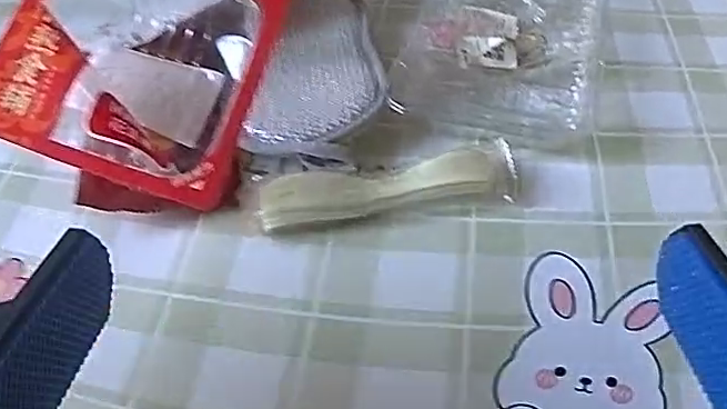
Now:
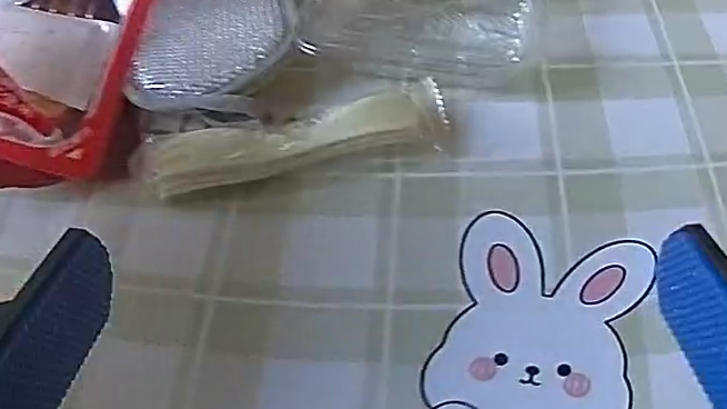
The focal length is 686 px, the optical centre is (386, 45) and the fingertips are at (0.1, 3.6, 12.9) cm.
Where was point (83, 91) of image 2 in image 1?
[191, 131]
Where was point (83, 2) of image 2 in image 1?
[190, 51]
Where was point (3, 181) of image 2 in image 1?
[116, 205]
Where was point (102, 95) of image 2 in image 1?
[221, 135]
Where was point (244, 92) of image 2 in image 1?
[340, 142]
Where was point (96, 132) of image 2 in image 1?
[216, 168]
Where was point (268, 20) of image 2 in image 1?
[359, 80]
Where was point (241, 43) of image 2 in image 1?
[336, 99]
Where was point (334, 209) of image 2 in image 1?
[418, 246]
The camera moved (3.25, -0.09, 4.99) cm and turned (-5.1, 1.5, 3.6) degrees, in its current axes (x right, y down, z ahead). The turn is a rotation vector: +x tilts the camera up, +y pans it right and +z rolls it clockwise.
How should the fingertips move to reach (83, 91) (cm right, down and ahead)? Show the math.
In image 1: (191, 131)
Lens distortion: too large to triangulate
Estimated depth ≈ 26.2 cm
Right of the camera ≈ -12.5 cm
Down from the camera ≈ 1.9 cm
From the fingertips = (right, down, depth) - fingertips = (-12.5, 1.9, 26.2) - (0.1, 3.6, 12.9) = (-12.6, -1.7, 13.3) cm
Would the fingertips close on that exact spot? no
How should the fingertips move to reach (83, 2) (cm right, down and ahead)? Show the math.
In image 1: (190, 51)
Lens distortion: too large to triangulate
Estimated depth ≈ 28.2 cm
Right of the camera ≈ -13.4 cm
Down from the camera ≈ -1.9 cm
From the fingertips = (right, down, depth) - fingertips = (-13.4, -1.9, 28.2) - (0.1, 3.6, 12.9) = (-13.5, -5.5, 15.3) cm
Would the fingertips close on that exact spot? no
